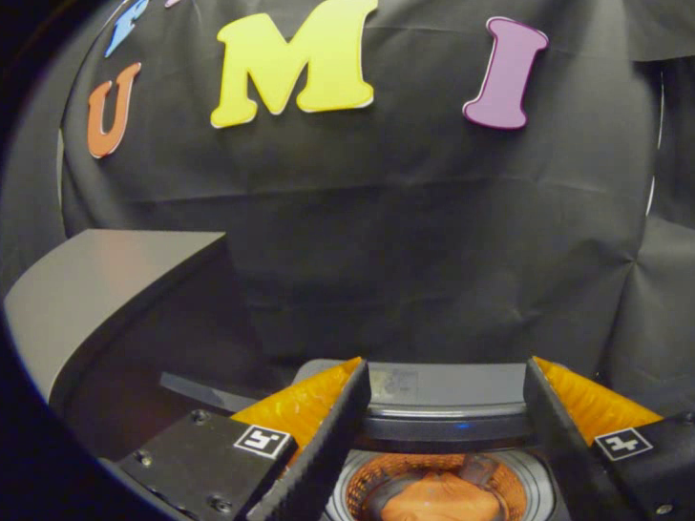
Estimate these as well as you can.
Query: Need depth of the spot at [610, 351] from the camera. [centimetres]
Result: around 52.4 cm
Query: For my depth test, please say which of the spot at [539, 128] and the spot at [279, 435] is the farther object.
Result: the spot at [539, 128]
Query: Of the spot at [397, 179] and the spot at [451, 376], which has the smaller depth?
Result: the spot at [451, 376]
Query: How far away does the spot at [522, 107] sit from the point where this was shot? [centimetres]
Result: around 48.4 cm
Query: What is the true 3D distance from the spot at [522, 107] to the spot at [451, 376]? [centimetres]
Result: around 60.0 cm
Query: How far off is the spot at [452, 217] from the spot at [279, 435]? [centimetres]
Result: around 64.2 cm
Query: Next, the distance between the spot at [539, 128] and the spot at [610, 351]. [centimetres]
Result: around 65.8 cm
